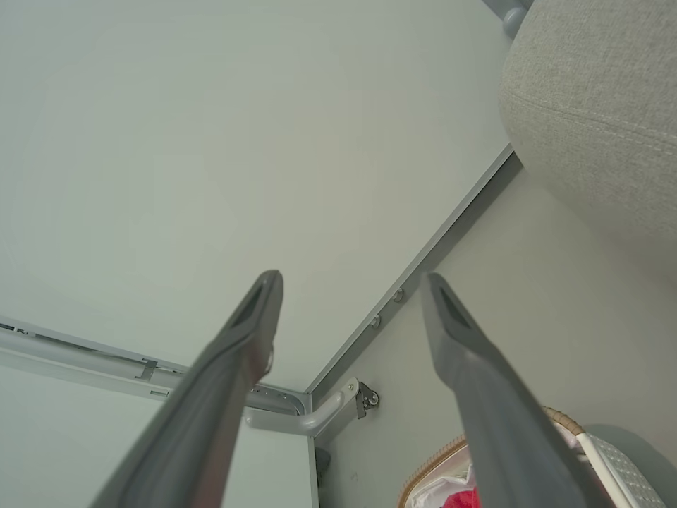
The depth of pixel column 592, row 404 is 43.4 cm.
From the lens, pixel column 228, row 358 is about 7.8 cm away.
As for pixel column 281, row 486 and pixel column 300, row 136, the farther away is pixel column 281, row 486.
